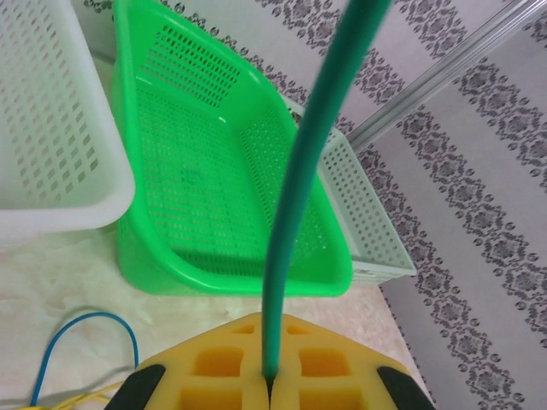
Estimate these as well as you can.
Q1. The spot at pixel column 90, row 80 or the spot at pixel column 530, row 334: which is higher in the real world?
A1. the spot at pixel column 530, row 334

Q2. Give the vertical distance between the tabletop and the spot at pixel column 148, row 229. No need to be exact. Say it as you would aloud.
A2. ten centimetres

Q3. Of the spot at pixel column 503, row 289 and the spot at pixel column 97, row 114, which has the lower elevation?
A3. the spot at pixel column 97, row 114

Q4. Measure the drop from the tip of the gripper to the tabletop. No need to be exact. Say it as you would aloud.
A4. twenty centimetres

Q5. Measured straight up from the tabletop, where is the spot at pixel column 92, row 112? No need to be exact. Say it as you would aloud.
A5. ten centimetres

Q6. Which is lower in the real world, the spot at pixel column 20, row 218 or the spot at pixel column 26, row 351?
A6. the spot at pixel column 26, row 351

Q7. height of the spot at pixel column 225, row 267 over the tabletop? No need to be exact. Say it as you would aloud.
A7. zero centimetres

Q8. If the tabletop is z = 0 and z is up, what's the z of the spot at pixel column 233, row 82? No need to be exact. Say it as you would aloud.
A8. seven centimetres

